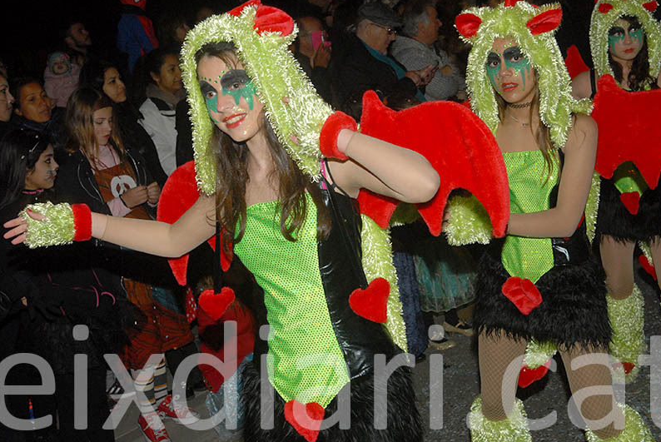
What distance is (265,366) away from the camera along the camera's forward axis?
8.99 feet

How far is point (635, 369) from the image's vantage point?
14.9ft

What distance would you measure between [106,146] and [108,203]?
0.37 meters

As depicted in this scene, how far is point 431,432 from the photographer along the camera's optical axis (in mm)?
4426

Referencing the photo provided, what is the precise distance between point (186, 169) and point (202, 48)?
0.61 m

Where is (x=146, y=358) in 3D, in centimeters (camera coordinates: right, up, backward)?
(-107, -80, -441)

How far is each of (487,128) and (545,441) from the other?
7.87 ft

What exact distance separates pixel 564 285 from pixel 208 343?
8.24 ft

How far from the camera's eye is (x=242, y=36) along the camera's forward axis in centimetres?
246

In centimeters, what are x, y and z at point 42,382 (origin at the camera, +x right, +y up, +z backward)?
(-149, -84, -392)

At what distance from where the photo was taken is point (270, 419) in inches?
106

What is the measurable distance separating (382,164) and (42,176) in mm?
2169

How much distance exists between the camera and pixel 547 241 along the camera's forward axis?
10.6ft

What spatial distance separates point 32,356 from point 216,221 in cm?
174

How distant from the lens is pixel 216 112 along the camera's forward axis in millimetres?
2550

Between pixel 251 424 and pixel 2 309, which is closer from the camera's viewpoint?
pixel 251 424

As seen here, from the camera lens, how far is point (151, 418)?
14.8 ft

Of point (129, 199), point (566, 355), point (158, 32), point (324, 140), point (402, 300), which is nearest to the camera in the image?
point (324, 140)

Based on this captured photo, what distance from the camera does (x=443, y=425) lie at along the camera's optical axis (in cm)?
448

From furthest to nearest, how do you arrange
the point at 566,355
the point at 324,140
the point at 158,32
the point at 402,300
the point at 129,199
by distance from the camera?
the point at 158,32 → the point at 402,300 → the point at 129,199 → the point at 566,355 → the point at 324,140

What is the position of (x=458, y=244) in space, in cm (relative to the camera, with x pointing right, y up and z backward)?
(56, -10, -333)

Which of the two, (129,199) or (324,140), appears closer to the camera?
(324,140)

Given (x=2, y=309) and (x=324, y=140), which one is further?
(x=2, y=309)
